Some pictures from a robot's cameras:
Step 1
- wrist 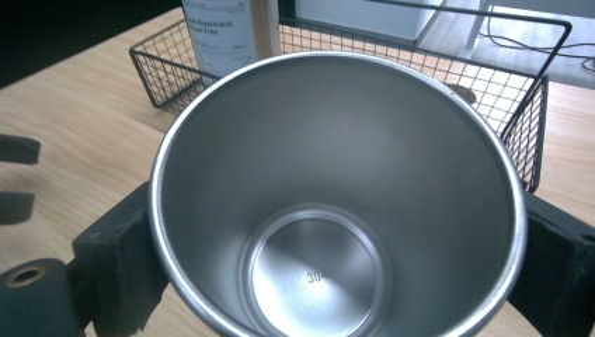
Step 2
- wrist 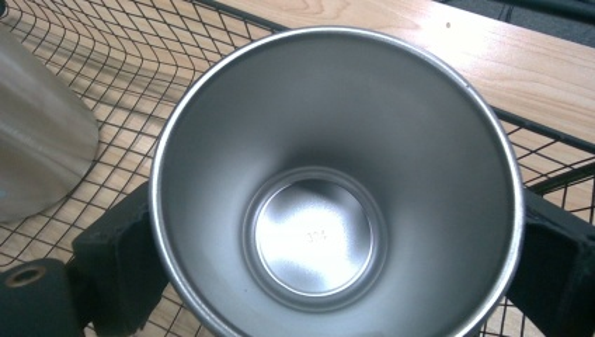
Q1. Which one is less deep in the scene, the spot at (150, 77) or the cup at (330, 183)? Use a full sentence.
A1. Of the two, the spot at (150, 77) and the cup at (330, 183), the one nearest the camera is the cup at (330, 183).

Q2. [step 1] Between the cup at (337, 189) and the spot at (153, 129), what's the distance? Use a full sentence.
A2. Between the cup at (337, 189) and the spot at (153, 129), the distance is 30.2 centimeters.

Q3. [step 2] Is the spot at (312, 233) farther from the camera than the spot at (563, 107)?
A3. no

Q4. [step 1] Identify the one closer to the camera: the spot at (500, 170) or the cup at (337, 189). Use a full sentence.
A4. Looking at the spot at (500, 170) and the cup at (337, 189), what sits nearer the lens is the spot at (500, 170).

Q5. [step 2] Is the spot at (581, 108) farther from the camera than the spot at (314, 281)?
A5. yes

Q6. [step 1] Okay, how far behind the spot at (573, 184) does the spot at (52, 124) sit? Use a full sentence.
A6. Depth-wise, the spot at (52, 124) exceeds the spot at (573, 184) by 9.4 centimeters.

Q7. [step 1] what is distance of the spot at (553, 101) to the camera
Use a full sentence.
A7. The spot at (553, 101) appears at a camera distance of 35.9 centimeters.

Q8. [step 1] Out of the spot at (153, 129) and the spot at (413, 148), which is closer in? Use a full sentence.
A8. Weighing the spot at (153, 129) against the spot at (413, 148) for camera distance, the nearer is the spot at (413, 148).

